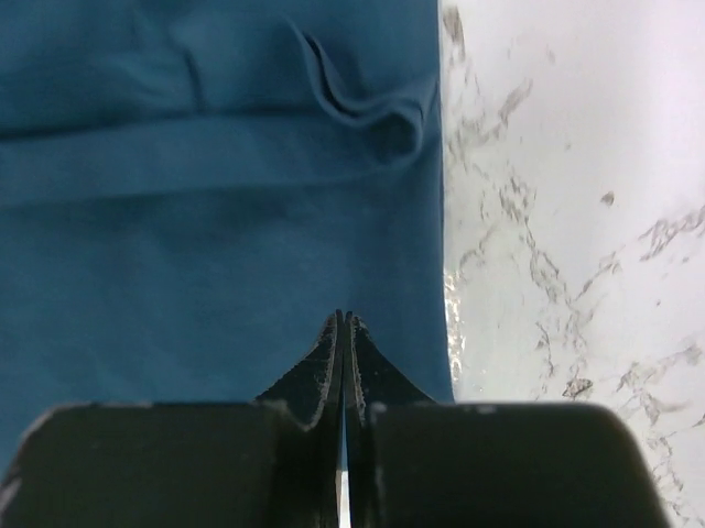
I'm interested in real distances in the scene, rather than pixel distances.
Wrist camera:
Question: Say how far point (197, 149) is from point (369, 310). Reply in plain English.
Answer: Going straight from point (197, 149) to point (369, 310) covers 9.6 cm.

Question: Which is the closer of the two, point (197, 149) or point (112, 493)? Reply in plain English.
Answer: Point (197, 149) and point (112, 493) differ in depth, and the closer of them is point (112, 493).

Question: Please tell me the depth of point (76, 279) as seen from the camera. Reply in plain English.
Answer: From the lens, point (76, 279) is about 18.3 cm away.

